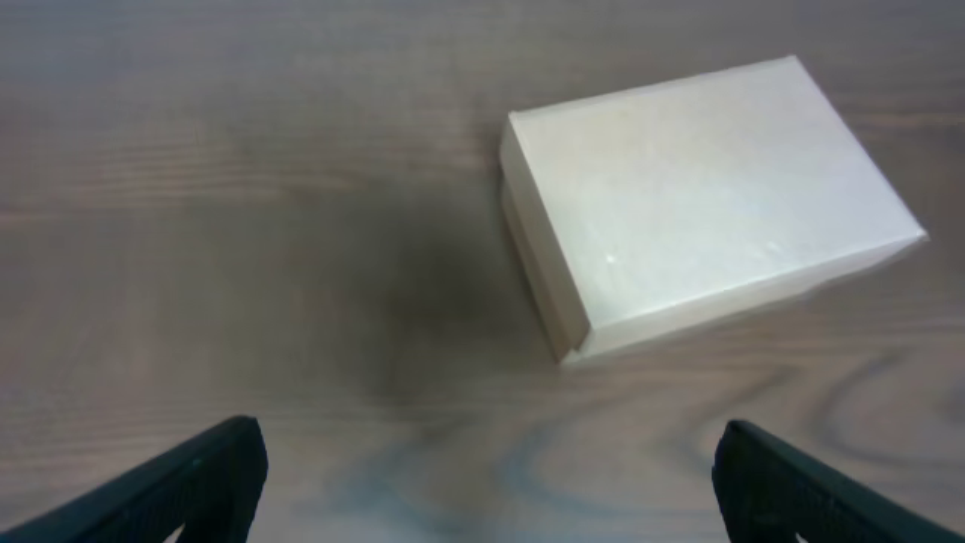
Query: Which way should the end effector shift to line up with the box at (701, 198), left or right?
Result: right
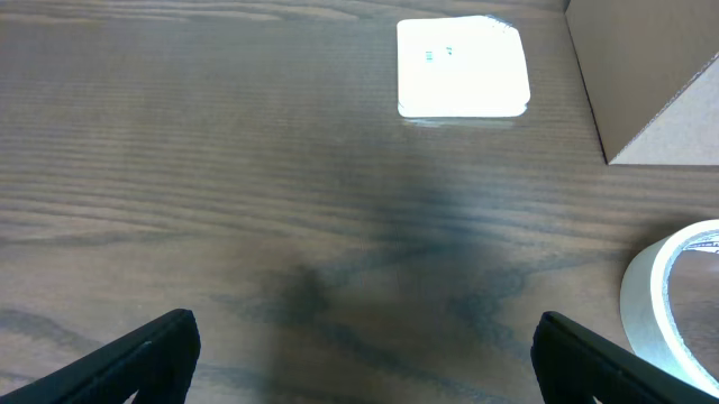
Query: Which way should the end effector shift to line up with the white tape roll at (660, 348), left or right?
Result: right
